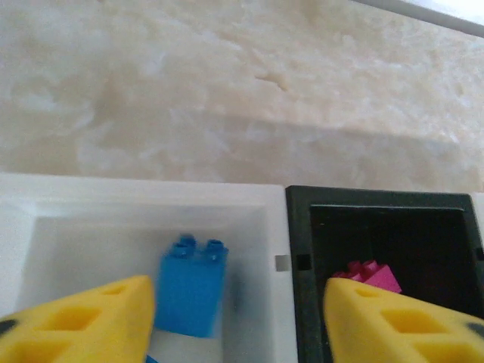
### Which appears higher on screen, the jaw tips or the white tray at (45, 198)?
The white tray at (45, 198)

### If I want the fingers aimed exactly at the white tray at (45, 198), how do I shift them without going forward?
Left by 7.1 centimeters, then up by 2.0 centimeters

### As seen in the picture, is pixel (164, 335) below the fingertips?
Yes

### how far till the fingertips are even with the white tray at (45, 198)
2.5 centimeters

